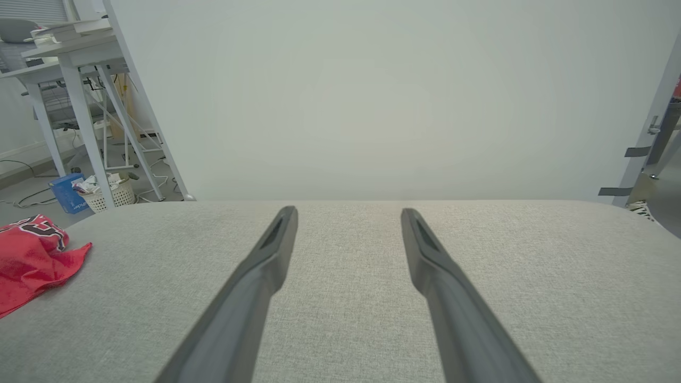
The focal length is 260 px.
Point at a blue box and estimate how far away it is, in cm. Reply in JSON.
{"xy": [72, 201], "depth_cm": 140.6}
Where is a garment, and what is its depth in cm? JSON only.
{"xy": [55, 265], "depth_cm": 34.7}
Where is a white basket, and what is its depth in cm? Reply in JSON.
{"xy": [124, 196], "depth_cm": 134.8}
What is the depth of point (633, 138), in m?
0.49
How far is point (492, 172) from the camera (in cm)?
59.1
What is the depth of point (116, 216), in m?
0.52
